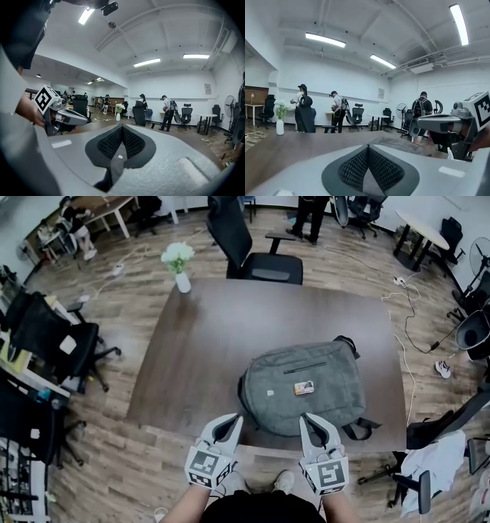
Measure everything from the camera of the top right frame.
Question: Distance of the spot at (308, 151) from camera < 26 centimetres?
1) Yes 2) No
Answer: 2

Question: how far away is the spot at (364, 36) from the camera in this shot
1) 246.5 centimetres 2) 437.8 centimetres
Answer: 1

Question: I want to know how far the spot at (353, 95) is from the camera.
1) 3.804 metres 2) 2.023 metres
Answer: 1

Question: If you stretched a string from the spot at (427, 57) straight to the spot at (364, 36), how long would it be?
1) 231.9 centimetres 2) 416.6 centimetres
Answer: 1

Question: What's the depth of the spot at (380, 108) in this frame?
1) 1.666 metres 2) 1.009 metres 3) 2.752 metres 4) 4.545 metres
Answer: 4

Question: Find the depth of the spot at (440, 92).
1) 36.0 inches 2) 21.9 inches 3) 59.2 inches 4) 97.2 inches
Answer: 4

